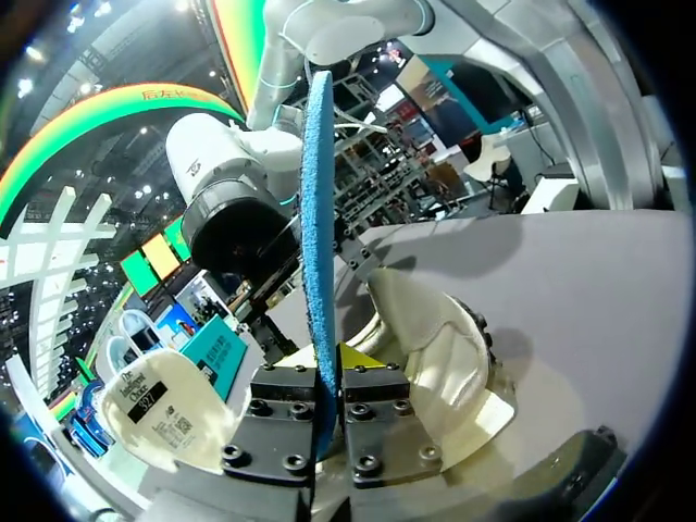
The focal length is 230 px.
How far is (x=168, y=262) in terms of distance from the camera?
15.510 ft

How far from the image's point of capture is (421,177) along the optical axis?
2592 mm

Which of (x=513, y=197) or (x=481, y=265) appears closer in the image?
(x=481, y=265)

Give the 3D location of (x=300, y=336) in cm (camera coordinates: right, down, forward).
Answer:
(-8.3, 16.2, 46.6)

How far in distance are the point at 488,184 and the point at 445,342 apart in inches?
104.53

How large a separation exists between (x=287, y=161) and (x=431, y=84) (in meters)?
4.438

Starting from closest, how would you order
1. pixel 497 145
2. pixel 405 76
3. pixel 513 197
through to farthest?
pixel 497 145, pixel 513 197, pixel 405 76

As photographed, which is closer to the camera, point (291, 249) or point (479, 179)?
point (291, 249)

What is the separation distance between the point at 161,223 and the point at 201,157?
20.870 ft

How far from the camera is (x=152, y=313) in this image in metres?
4.400

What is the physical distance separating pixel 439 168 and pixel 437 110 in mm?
1591

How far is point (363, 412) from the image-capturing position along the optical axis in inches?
2.41

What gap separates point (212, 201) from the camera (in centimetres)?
13.1

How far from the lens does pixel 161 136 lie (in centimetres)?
327.0

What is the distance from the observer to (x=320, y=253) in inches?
3.00

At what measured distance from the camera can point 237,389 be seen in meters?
0.411

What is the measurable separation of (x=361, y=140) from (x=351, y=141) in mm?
173

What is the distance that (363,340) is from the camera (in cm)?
14.2

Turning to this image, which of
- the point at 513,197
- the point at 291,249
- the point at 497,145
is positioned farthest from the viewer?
the point at 513,197

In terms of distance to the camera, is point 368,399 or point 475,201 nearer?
point 368,399

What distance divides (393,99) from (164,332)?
7.614m

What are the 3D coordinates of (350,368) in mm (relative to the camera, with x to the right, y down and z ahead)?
(4, 44, 86)

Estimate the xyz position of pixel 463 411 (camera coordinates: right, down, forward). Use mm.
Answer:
(68, 83, 92)
